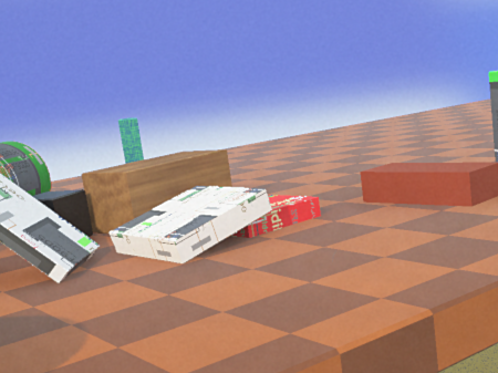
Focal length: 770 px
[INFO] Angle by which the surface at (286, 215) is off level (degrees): 90
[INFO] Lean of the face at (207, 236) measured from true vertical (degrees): 0
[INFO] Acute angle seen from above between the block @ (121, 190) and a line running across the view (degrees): 48
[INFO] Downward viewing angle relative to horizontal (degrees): 8
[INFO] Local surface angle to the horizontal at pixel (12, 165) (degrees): 60
